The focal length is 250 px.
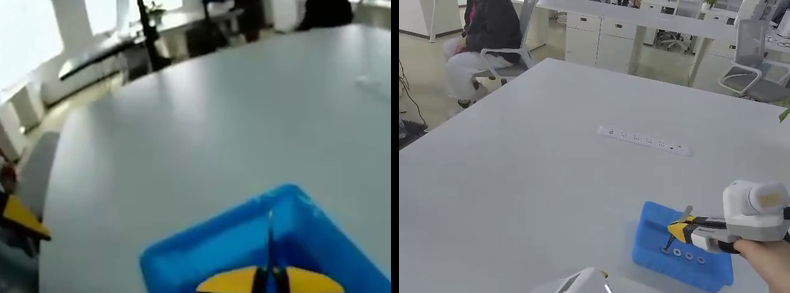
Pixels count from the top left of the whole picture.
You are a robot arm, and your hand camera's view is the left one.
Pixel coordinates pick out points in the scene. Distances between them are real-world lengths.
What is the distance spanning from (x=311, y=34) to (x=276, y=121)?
0.607 m

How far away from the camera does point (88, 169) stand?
0.367 metres

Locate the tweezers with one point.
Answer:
(268, 252)

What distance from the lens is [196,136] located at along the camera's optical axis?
0.358m

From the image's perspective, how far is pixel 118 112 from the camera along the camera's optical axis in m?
0.519

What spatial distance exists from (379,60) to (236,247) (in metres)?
0.568

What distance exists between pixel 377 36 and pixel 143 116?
2.672 ft

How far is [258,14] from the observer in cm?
215.9

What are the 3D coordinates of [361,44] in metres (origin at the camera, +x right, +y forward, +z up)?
(0.475, 0.567, 0.318)

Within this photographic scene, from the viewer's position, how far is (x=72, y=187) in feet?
1.117

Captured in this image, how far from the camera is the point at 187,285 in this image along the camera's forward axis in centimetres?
17.2

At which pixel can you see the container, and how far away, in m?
(209,252), 0.170 m

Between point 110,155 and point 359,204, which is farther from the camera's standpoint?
point 110,155

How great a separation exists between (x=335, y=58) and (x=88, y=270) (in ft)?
2.074

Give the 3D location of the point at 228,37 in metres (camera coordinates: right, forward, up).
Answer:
(0.268, 2.233, 1.065)

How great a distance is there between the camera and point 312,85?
15.82 inches

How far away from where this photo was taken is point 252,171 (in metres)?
0.268

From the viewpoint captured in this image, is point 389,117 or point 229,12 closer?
point 389,117

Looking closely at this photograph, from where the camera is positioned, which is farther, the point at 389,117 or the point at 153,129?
the point at 153,129
